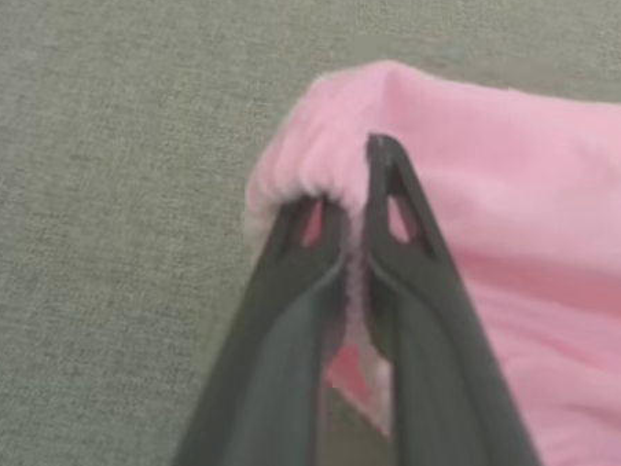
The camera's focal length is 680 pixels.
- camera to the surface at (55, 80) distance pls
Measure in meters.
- 0.214 m
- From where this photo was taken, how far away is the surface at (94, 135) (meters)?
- 0.205 m
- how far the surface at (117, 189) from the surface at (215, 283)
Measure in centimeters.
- 4.1 cm
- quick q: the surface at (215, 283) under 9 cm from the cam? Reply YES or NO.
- NO
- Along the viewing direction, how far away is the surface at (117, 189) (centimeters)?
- 19.7 cm
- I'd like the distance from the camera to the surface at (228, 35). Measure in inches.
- 9.3 in
